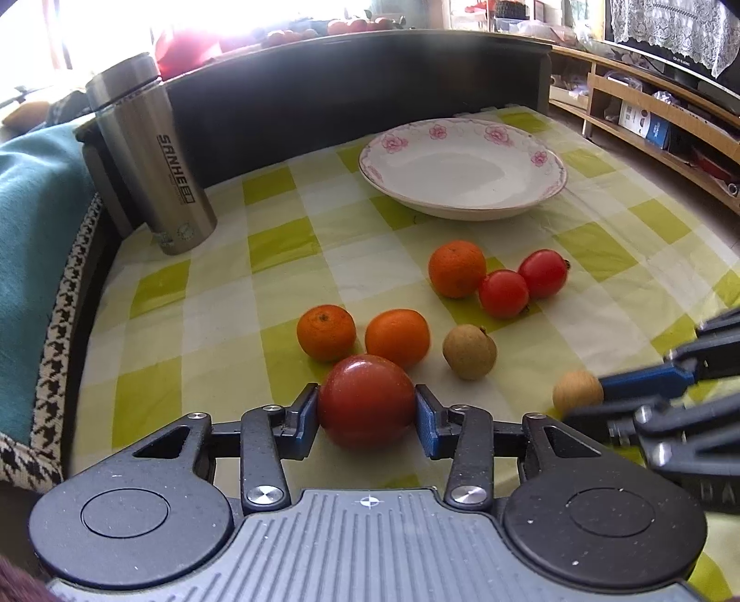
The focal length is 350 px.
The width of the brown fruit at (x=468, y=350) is 0.9 in.
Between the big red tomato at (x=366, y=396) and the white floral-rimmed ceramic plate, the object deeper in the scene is the white floral-rimmed ceramic plate.
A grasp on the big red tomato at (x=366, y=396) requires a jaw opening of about 1.5 in.
